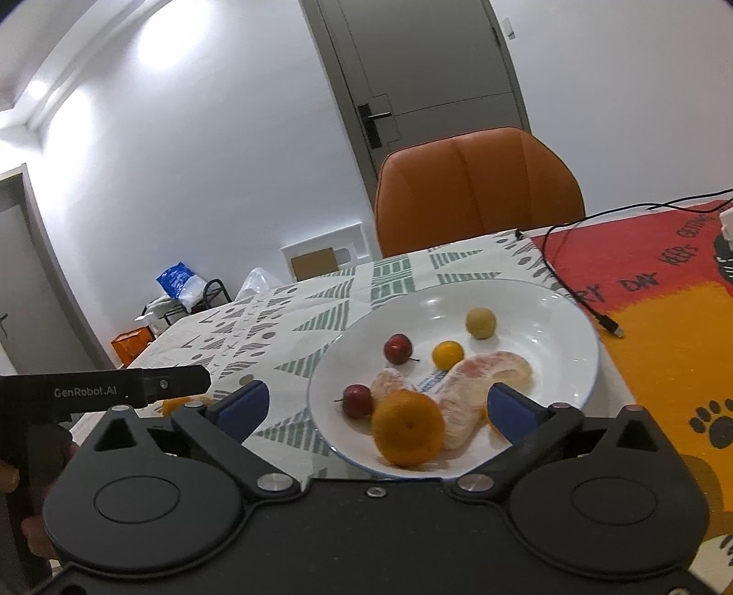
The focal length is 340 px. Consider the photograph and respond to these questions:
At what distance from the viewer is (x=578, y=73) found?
80.6 cm

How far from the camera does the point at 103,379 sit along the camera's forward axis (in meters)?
0.14

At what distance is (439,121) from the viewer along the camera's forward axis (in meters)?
1.49

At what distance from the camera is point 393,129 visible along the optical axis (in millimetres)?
1525

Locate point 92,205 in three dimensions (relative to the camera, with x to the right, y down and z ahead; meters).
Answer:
(-2.070, -0.707, 1.780)

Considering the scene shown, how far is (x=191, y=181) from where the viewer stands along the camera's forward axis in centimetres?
170.4

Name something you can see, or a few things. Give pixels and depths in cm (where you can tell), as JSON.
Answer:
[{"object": "small yellow fruit", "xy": [448, 354], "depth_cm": 25.8}, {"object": "black cable", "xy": [605, 320]}, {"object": "red-orange mat", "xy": [663, 319], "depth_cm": 23.0}, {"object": "white plate", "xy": [568, 338], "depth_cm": 21.8}, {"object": "pale green-yellow fruit", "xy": [479, 321], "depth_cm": 27.9}, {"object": "orange", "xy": [407, 428], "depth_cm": 17.7}]

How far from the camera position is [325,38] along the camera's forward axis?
1321mm

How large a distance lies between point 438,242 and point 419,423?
23.85 inches

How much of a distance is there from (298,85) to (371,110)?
0.40m

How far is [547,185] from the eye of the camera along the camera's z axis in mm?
677

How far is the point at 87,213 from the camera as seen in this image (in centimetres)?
181.3

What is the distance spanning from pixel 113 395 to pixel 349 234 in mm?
1679

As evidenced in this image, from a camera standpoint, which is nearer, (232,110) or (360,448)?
(360,448)

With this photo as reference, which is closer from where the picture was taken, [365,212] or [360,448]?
[360,448]

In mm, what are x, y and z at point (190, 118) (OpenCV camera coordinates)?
(-1052, -1047, 1530)

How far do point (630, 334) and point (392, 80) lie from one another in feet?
5.32

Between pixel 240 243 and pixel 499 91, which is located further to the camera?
pixel 240 243
